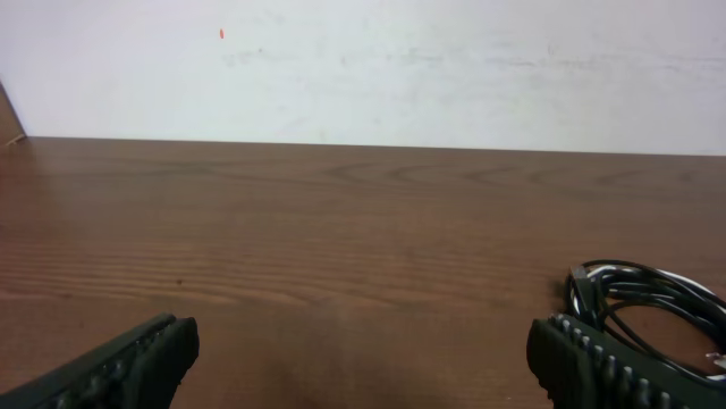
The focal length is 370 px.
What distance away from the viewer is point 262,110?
59.2 centimetres

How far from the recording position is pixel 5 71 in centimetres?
55.6

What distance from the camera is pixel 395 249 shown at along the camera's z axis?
1.271 feet

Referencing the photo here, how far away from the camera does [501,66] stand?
0.558 metres

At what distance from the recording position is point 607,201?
485mm

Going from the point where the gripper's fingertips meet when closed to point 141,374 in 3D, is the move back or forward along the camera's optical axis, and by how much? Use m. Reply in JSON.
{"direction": "back", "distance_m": 0.025}

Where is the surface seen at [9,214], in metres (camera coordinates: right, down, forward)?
(-0.412, 0.010, 0.421)

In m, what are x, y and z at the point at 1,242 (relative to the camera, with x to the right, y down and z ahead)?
(-0.376, 0.039, 0.377)

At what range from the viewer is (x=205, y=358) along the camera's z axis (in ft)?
0.887

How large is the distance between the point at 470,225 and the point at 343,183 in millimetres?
179

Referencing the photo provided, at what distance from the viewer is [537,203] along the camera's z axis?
474 millimetres

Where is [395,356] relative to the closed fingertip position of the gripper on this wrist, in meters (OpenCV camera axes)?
(0.023, 0.080, 0.182)

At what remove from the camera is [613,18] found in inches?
20.65

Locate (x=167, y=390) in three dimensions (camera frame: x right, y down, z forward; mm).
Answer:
(-45, 42, 83)

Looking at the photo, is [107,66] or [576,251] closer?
[576,251]

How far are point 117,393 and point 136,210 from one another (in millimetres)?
436

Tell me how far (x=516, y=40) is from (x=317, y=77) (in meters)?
0.302

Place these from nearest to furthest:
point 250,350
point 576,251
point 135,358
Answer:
point 135,358, point 250,350, point 576,251

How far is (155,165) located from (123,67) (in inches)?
6.44

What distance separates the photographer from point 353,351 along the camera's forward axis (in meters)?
0.279

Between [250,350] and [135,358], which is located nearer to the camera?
[135,358]

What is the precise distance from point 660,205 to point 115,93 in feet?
2.652

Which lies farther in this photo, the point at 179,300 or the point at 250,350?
the point at 179,300

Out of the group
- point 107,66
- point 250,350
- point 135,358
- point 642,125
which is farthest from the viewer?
point 642,125

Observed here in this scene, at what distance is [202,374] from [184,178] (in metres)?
0.318

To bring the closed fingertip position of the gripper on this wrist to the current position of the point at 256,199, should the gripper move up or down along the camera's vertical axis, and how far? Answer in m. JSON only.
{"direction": "up", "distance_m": 0.041}

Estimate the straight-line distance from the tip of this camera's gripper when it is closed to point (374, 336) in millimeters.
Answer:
208
